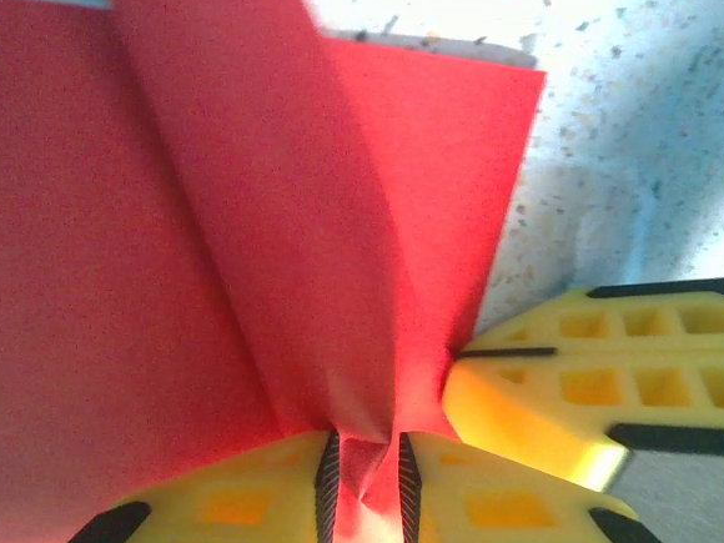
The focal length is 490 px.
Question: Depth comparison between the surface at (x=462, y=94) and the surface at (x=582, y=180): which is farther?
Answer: surface at (x=582, y=180)

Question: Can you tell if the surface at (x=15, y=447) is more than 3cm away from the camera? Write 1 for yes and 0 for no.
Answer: 1

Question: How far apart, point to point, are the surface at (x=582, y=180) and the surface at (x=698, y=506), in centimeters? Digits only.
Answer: 6.9

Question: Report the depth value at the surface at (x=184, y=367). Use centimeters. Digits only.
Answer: 7.4

